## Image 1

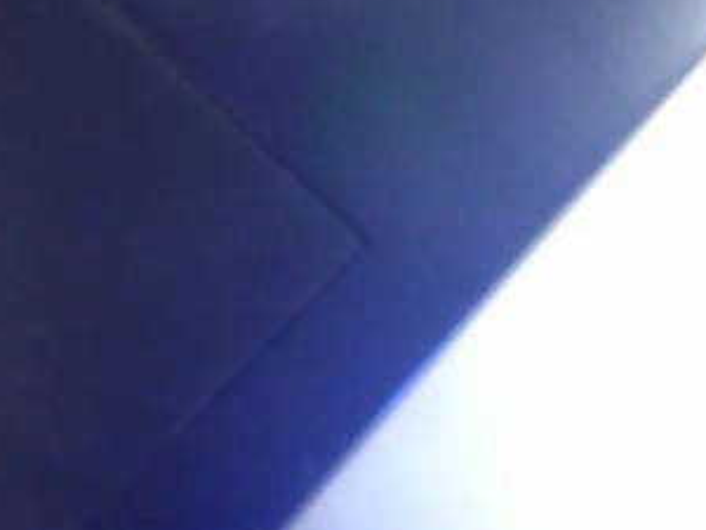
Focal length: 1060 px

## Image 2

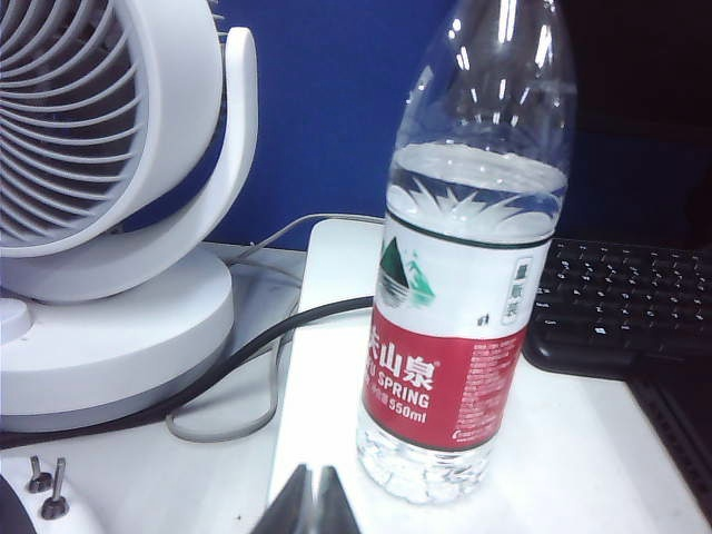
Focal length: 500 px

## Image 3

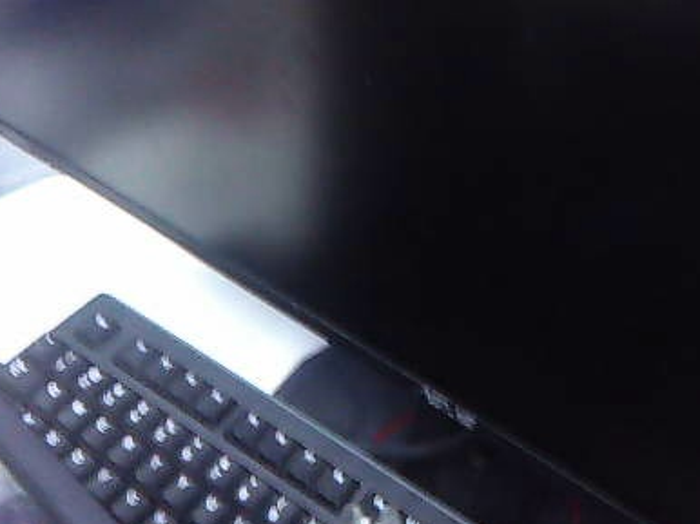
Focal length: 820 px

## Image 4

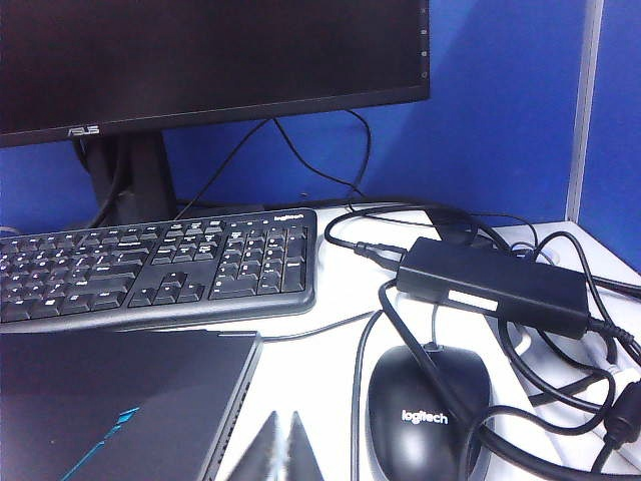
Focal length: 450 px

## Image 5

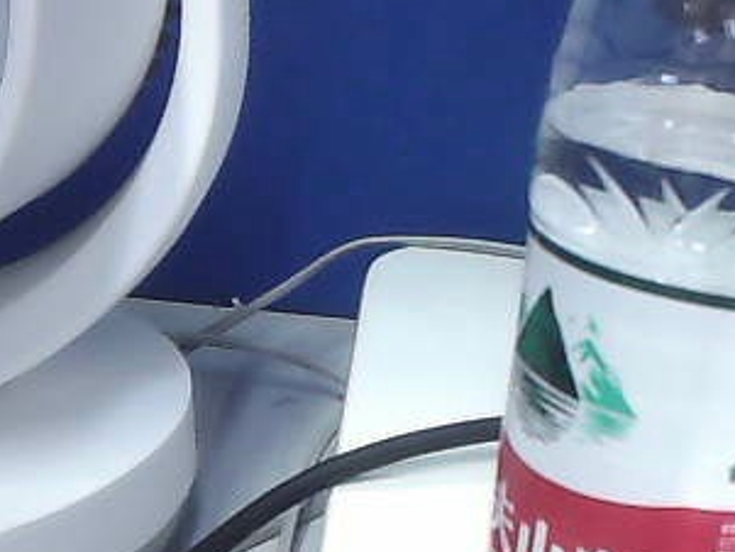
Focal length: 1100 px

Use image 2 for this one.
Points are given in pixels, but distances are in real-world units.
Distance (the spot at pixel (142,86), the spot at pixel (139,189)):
5 cm
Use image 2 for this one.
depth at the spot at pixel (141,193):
26 cm
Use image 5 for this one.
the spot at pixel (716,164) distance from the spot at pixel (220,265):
43 cm
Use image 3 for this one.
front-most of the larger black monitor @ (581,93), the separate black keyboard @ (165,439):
the larger black monitor
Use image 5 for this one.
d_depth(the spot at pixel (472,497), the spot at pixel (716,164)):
16 cm
